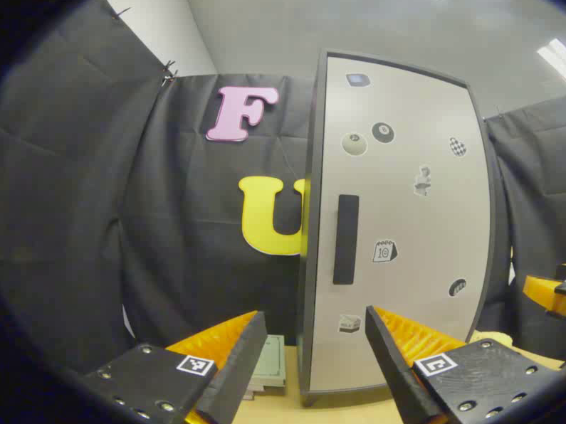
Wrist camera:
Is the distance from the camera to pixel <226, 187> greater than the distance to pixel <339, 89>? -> yes
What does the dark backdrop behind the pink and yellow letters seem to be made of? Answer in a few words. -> Black fabric
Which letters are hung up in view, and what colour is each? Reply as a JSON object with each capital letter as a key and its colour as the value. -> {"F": "pink", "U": "yellow"}
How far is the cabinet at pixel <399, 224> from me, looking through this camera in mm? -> ~345mm
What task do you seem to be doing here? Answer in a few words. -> Probably opening a cabinet door
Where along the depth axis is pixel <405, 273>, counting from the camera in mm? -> ~339mm
